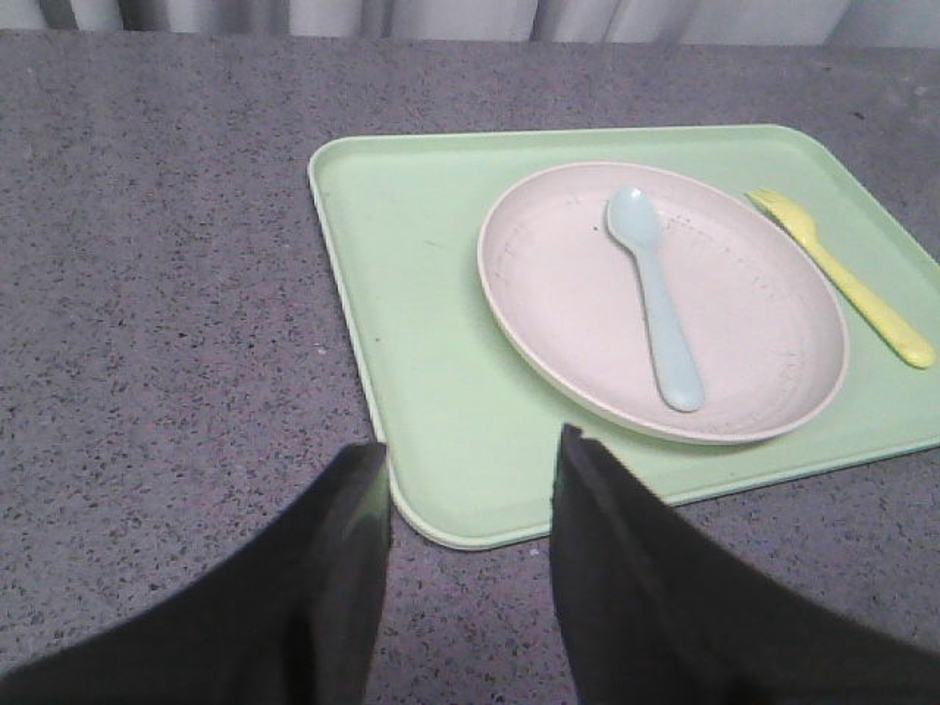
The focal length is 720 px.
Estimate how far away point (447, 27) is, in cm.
57.9
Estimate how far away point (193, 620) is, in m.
0.069
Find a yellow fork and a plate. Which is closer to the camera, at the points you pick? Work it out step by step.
Yellow fork: at (787, 213), depth: about 48.2 cm
Plate: at (765, 329), depth: about 40.4 cm
Comparison: 40.4 < 48.2
Closer to the camera: plate
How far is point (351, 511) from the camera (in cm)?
9.3
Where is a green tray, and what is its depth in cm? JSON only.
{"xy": [467, 419], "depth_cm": 33.5}
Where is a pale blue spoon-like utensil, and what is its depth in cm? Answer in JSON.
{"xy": [635, 226], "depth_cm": 43.6}
